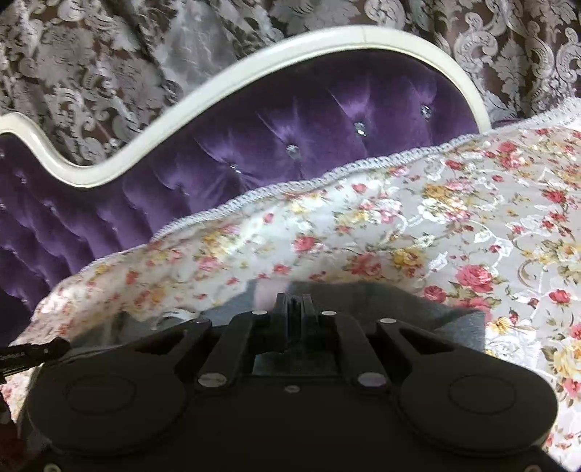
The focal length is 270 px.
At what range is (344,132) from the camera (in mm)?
331

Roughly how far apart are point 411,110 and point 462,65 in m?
0.143

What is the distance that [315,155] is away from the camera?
347 mm

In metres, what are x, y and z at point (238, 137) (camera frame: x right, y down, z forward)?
(-0.076, -0.136, 0.345)

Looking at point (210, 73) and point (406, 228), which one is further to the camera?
point (210, 73)

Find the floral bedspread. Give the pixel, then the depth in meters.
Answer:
(436, 225), 0.195 meters

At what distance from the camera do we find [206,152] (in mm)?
358

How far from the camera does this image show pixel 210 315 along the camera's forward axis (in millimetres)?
204

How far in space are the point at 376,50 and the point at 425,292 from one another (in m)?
0.318

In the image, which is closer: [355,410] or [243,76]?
[355,410]

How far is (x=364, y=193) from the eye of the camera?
0.270 m

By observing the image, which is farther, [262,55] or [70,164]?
[70,164]

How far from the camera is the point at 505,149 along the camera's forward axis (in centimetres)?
23.2

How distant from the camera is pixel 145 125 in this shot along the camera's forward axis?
1.290 feet

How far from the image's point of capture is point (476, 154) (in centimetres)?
24.8

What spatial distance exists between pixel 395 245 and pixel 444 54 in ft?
1.065

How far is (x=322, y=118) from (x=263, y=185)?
0.121 metres

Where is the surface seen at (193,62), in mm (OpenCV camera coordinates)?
(-151, -262, 323)
